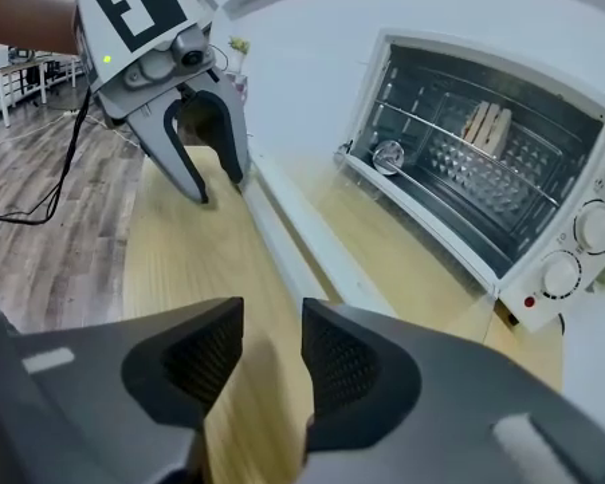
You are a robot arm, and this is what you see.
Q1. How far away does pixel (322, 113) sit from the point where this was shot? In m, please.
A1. 0.738 metres

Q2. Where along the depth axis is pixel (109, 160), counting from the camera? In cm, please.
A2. 111.5 centimetres

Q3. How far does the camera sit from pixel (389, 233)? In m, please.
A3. 0.263 metres

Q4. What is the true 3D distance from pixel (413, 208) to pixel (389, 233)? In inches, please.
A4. 2.3 inches

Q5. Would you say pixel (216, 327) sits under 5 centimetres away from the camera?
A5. no

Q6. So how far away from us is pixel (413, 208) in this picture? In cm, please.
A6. 27.7 centimetres

